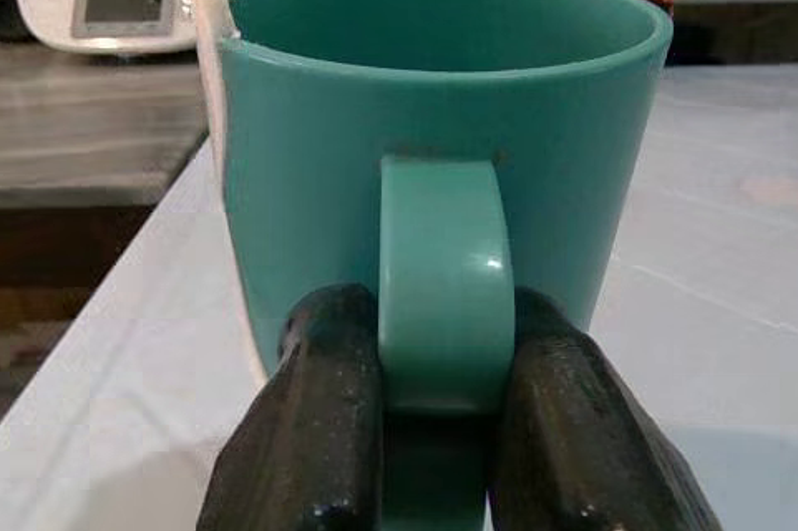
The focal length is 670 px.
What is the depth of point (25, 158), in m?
0.509
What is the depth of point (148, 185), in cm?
45.9
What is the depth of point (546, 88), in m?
0.086
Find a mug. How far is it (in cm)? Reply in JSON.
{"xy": [427, 126], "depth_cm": 8.6}
